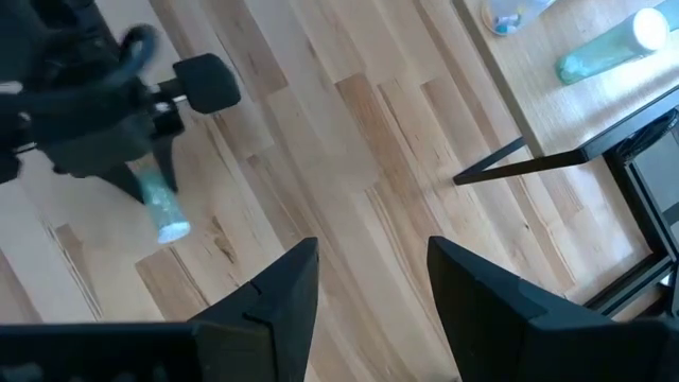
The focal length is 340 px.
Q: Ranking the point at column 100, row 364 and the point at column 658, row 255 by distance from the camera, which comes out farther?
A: The point at column 658, row 255
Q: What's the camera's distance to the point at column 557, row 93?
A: Around 26.1 cm
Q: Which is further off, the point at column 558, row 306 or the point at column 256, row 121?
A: The point at column 256, row 121
